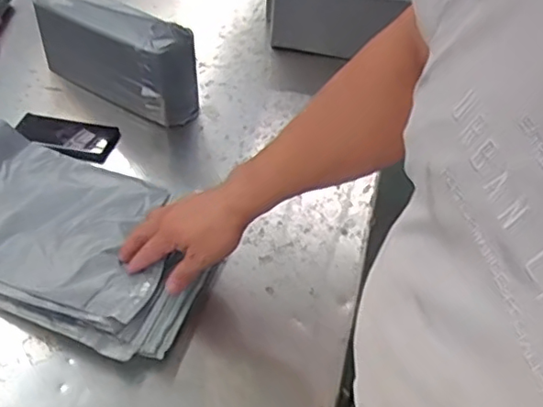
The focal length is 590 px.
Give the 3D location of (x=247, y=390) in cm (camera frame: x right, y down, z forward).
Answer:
(-2.7, 19.9, 63.1)

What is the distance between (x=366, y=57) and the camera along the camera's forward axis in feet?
1.78

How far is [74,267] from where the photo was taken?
2.279ft

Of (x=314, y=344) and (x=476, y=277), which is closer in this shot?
(x=476, y=277)

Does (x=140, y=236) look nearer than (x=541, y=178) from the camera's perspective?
No

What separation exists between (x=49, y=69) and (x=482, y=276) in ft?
3.17

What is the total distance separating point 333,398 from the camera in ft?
2.06

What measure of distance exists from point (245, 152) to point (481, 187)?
2.118ft

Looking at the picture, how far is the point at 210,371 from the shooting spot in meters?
0.64

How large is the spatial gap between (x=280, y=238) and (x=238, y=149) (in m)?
0.19

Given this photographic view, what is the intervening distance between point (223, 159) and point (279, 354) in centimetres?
33.8

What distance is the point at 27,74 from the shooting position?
105.1cm

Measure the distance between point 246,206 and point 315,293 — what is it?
6.75 inches

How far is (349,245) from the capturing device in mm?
778

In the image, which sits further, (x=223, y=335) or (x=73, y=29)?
(x=73, y=29)

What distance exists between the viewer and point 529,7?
0.26 metres

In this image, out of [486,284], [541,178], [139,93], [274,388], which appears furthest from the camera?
[139,93]

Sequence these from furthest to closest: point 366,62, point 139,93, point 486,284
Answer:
point 139,93, point 366,62, point 486,284

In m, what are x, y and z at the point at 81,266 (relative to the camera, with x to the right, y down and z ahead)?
(-0.231, 0.076, 0.695)

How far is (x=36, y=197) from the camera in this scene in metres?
0.78

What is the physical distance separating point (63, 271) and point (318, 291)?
309 millimetres

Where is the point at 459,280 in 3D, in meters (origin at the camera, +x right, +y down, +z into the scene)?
(0.093, 0.039, 0.310)

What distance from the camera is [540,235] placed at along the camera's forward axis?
25.3 centimetres
